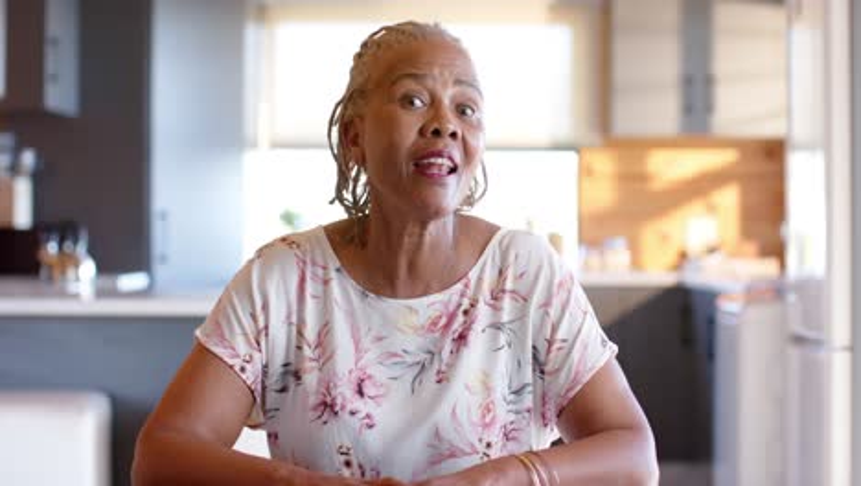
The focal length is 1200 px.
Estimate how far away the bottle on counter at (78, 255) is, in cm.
458.6
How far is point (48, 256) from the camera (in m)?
4.738
